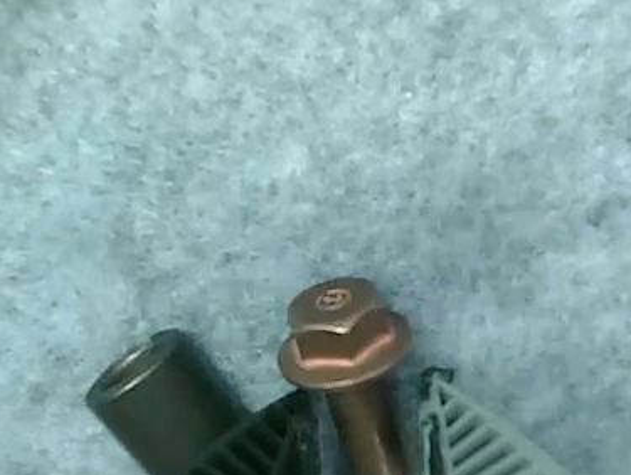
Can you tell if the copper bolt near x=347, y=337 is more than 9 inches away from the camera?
nope
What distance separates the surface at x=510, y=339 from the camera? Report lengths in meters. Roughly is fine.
Looks like 0.12 meters.
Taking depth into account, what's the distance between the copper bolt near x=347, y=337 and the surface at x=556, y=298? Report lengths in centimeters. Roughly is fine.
That's roughly 4 centimeters.
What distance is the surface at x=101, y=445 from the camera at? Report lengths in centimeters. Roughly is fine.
Looks like 13 centimeters.
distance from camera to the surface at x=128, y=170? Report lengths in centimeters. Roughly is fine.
Around 12 centimeters.
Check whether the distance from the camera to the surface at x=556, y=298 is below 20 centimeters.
yep
